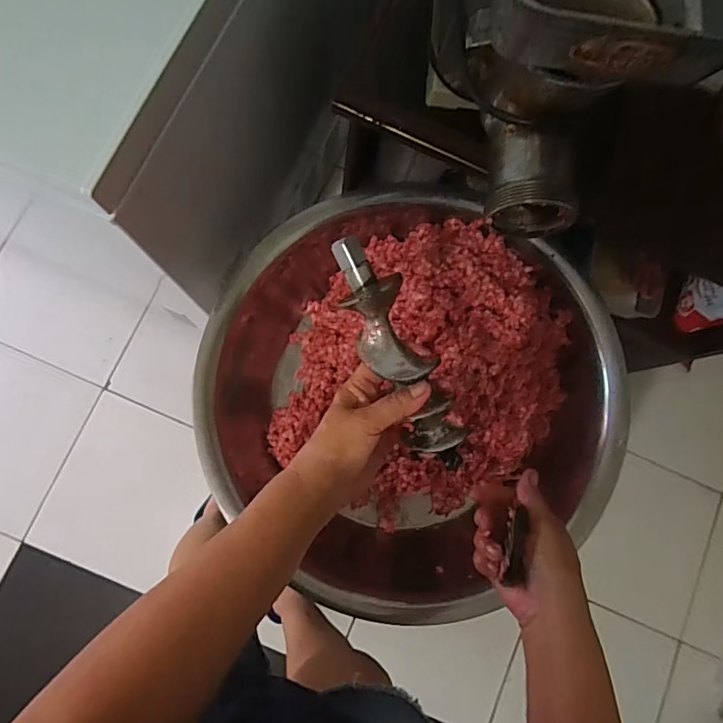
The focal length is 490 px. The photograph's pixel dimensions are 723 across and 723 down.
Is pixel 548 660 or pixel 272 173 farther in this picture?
pixel 272 173

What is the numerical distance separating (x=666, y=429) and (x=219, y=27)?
1.443 m

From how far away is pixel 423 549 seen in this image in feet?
2.638

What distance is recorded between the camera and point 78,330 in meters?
1.201

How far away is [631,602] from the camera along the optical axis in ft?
4.602

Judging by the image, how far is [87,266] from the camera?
3.928 feet

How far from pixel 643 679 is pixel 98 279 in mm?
1705

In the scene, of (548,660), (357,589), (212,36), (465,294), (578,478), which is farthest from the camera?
(357,589)

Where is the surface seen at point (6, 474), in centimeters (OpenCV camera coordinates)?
(-83.3, 26.5, 114.2)

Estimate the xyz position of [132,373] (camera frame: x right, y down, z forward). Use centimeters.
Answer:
(-56.4, 3.0, 120.0)

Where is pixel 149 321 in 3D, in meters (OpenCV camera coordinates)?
(-0.523, -0.099, 1.198)

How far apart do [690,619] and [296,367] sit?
1.299m

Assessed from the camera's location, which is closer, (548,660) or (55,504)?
(548,660)

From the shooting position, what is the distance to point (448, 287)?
0.666 meters

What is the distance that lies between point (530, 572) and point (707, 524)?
1.242 metres

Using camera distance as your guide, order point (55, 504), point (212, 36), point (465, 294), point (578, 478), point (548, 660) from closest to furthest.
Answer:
point (548, 660), point (212, 36), point (465, 294), point (578, 478), point (55, 504)

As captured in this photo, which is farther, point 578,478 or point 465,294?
point 578,478

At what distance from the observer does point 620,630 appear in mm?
1294

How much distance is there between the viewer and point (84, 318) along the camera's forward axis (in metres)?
1.203

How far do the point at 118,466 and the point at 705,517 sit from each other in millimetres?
1536

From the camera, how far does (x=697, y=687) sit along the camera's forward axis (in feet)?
4.023

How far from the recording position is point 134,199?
881 mm

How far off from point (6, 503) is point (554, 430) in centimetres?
120.8
